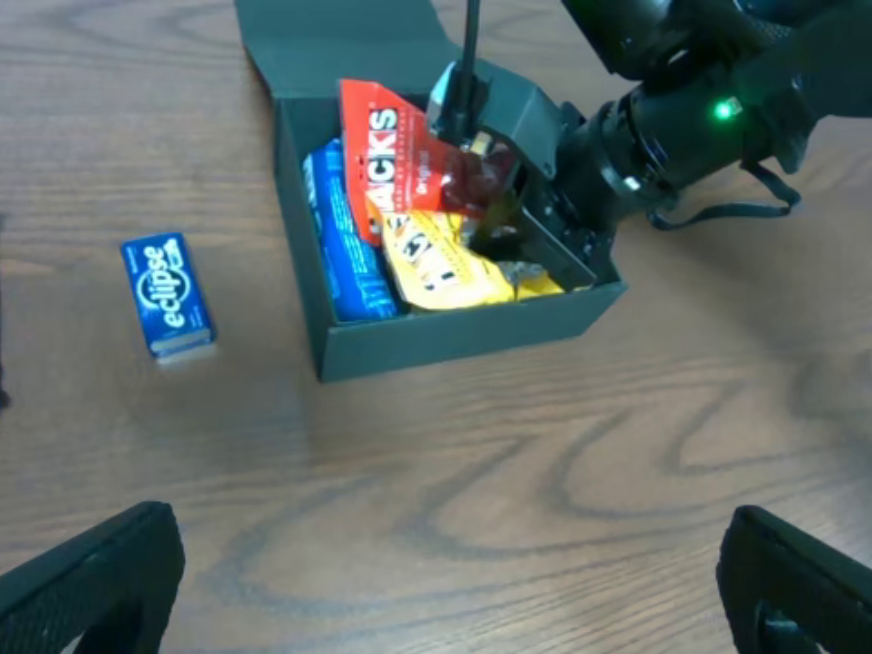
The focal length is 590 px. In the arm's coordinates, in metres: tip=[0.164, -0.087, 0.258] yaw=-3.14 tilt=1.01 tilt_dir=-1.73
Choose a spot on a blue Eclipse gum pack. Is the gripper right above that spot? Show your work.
Blue Eclipse gum pack: pixel (164, 289)
Where the gripper would land: (320, 630)
Offset right in the image ≈ -0.121 m
Offset up in the image ≈ 0.189 m
Image right, in the arm's axes = (cos(yaw), sin(yaw)) = (cos(-3.14), sin(-3.14)) = (-1.000, -0.002)
Image up, in the arm's axes = (-sin(yaw), cos(yaw)) = (0.002, -1.000)
Move = offset right * image right + offset up * image up = -0.121 * (-1.000, -0.002) + 0.189 * (0.002, -1.000) = (0.121, -0.189) m
Goal = tip + move = (0.164, -0.087) + (0.121, -0.189) = (0.285, -0.276) m
Distance to move = sqrt(0.121^2 + (-0.189)^2) = 0.224 m
Lined up (within 0.02 m)? 0.224 >= 0.02, so no
